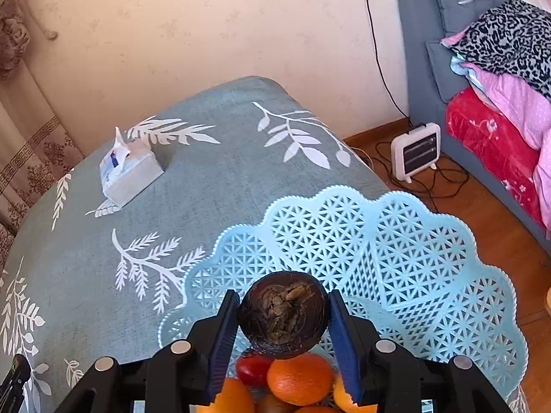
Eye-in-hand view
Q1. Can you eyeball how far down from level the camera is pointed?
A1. 46°.

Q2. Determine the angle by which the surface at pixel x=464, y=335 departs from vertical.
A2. 37°.

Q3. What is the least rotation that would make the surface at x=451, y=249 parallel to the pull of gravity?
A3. 23°.

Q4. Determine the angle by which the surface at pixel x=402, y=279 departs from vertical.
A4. 46°.

